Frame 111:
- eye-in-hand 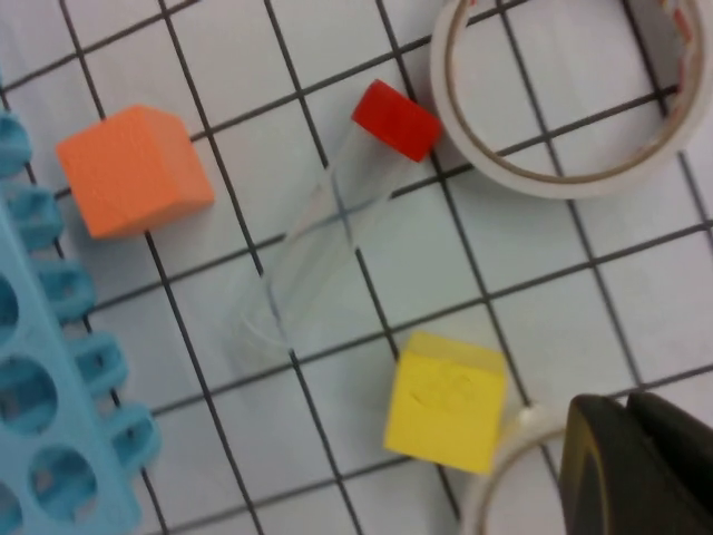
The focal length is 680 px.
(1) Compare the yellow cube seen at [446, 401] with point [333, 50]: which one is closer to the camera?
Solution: The yellow cube seen at [446, 401] is closer to the camera.
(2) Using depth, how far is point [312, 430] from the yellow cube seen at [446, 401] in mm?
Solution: Around 71 mm, point to point.
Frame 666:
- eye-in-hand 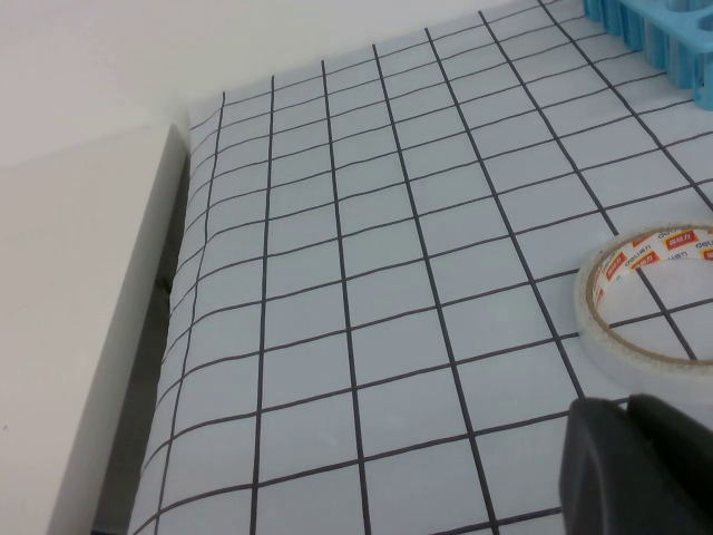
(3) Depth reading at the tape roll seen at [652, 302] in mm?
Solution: Roughly 306 mm.
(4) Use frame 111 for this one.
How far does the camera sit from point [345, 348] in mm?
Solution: That's 269 mm.
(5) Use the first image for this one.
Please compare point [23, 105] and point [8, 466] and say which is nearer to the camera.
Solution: That's point [8, 466].
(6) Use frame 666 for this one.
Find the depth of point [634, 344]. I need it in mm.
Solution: It's roughly 291 mm from the lens.
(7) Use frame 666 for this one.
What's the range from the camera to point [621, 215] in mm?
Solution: Close to 357 mm.
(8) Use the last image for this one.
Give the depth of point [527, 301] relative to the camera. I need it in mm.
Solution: 326 mm or so.
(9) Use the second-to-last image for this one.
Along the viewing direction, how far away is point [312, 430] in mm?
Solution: Estimated at 274 mm.
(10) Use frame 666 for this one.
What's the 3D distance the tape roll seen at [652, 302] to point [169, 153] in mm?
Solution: Around 424 mm.
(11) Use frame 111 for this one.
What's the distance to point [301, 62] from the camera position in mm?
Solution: Maybe 264 mm.
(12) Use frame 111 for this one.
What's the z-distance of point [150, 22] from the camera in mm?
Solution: 278 mm, roughly.
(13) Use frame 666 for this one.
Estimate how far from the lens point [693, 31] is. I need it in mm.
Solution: Estimated at 384 mm.
